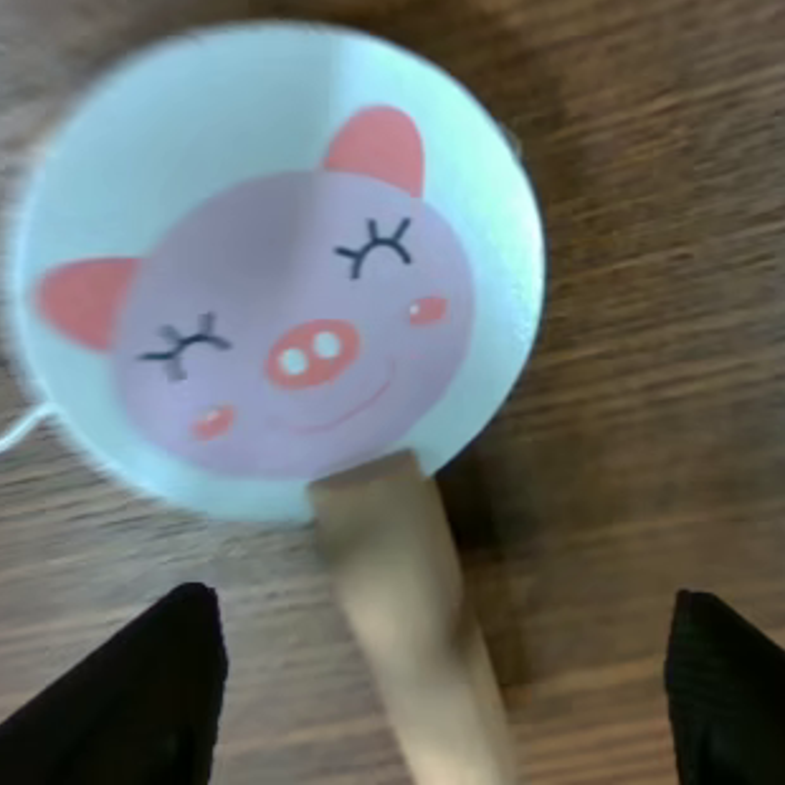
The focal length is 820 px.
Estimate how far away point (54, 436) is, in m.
0.104
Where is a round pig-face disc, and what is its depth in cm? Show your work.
Location: (274, 257)
Opposite edges: (21, 357), (523, 174)
Size in the image = √((523 - 21)² + (357 - 174)²) = 534 px
Actual size ≈ 4.9 cm
Depth = focal length · actual size / size in the image = 820 · 4.9 / 534 = 7.5 cm
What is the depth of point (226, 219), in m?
0.073
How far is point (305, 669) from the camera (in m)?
0.120
